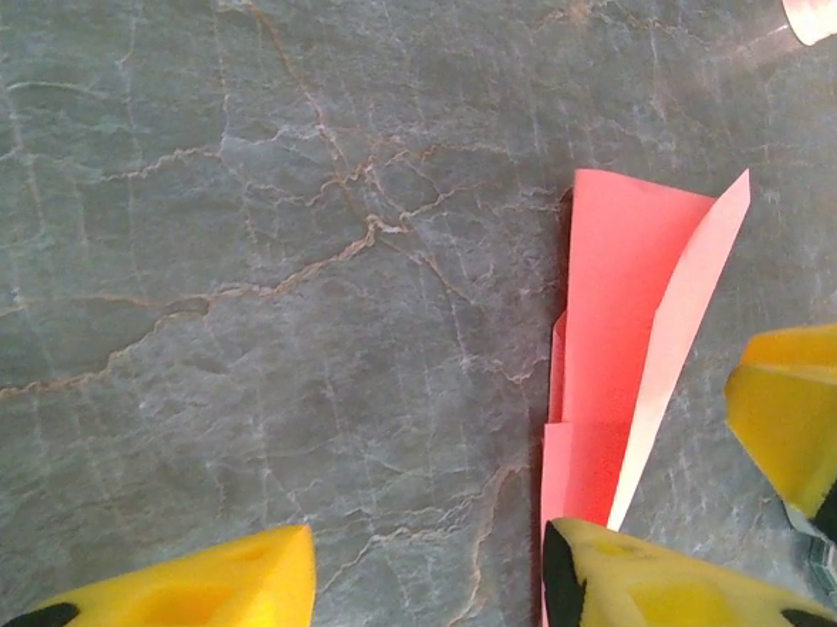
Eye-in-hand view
Does the end effector need a leftward or rightward shift to align with the paper at pixel x=618, y=313?
=> Right.
In the approach direction, what's the distance between the fingertips and the paper at pixel x=618, y=313 in millimeters?
=> 142 mm.
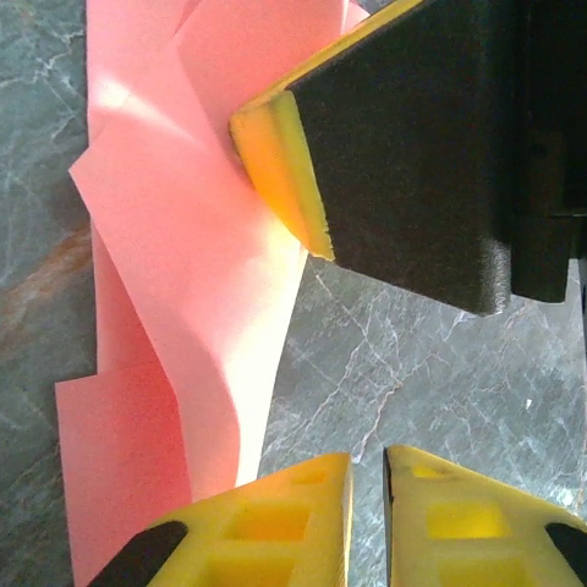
Does the end effector need a leftward or rightward shift to align with the paper at pixel x=185, y=269?
=> Left.
In the approach direction, what's the distance between the fingertips and the paper at pixel x=185, y=269 in millimeters?
=> 27 mm.
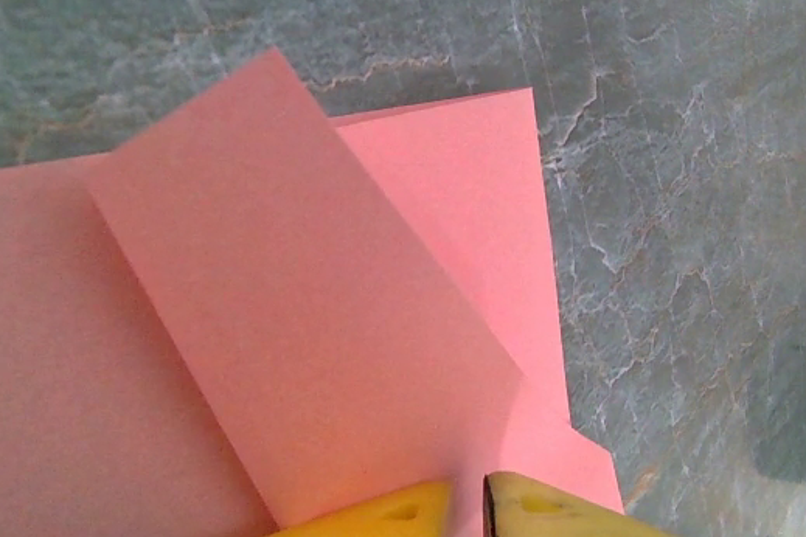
Does the end effector need a leftward or rightward shift to align with the paper at pixel x=274, y=328?
=> Left.
